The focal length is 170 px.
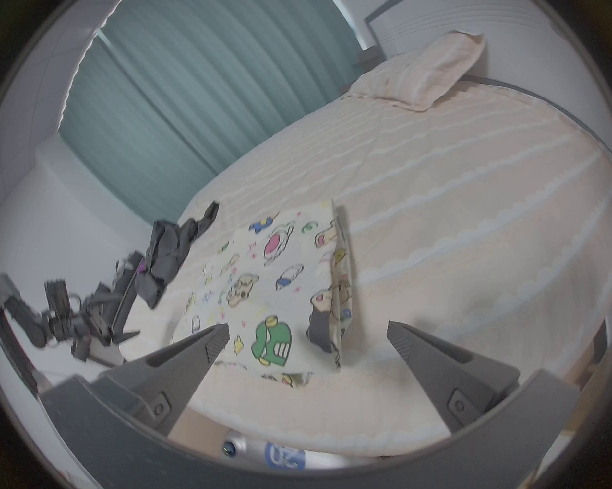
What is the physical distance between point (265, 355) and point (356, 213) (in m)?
0.203

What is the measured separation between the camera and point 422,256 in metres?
0.149

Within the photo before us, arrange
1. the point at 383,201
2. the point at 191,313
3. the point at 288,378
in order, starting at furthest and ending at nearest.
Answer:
the point at 191,313, the point at 383,201, the point at 288,378

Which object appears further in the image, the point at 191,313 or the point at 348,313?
the point at 191,313

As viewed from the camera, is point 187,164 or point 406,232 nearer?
point 406,232

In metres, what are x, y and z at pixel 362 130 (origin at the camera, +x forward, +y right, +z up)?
(0.384, 0.153, 0.306)

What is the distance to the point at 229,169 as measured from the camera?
1.142 metres

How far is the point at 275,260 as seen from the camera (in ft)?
0.688

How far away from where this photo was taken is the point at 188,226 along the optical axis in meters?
0.561

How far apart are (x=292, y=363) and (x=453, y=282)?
0.507ft

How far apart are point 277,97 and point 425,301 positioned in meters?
1.651

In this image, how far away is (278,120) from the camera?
1.260 meters

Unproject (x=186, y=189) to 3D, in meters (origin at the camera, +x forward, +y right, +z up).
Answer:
(1.670, -1.424, 0.651)

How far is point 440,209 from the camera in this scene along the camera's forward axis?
164 millimetres

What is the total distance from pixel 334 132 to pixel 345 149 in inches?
6.50

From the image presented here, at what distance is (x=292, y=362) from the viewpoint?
11.2 centimetres

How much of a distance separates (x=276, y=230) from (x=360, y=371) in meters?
0.194

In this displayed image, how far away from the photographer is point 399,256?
6.41 inches

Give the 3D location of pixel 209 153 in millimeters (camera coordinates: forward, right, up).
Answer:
(1391, -952, 896)

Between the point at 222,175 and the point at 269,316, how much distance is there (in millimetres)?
1313

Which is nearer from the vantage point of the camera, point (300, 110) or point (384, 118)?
point (384, 118)

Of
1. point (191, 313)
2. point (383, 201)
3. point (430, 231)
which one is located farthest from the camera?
point (191, 313)

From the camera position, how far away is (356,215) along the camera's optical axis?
22.7 centimetres
